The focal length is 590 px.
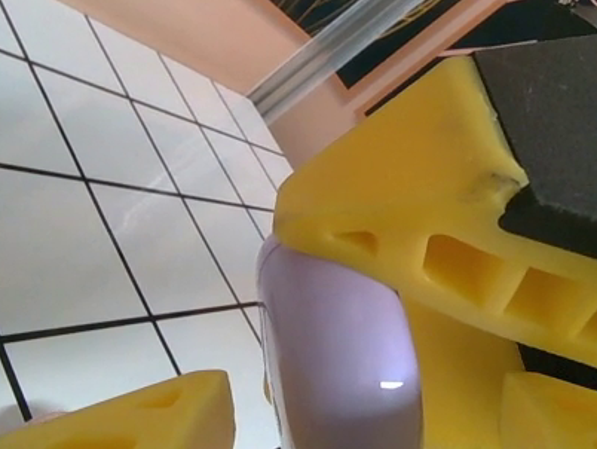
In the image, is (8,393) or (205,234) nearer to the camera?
(8,393)

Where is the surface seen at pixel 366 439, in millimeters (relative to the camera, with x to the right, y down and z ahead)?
(9, 29, 82)

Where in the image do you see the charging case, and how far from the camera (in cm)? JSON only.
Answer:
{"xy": [339, 406], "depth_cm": 8.1}

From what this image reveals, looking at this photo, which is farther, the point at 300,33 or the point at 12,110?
the point at 300,33

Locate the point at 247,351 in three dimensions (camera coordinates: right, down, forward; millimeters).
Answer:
(-34, 87, 415)

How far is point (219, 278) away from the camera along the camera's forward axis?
1.456 ft

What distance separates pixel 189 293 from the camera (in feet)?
1.311

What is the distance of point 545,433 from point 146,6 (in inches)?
24.19

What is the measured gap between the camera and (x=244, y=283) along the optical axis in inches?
18.55

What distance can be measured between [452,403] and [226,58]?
67.9 cm

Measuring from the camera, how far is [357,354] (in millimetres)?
83

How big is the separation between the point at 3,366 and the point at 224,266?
0.214 meters

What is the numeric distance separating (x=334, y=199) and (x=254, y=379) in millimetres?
336

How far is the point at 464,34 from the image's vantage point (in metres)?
0.754

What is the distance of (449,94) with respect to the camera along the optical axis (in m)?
0.086

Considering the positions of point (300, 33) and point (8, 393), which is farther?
point (300, 33)

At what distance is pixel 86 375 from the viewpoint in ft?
0.954

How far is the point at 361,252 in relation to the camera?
3.30 inches
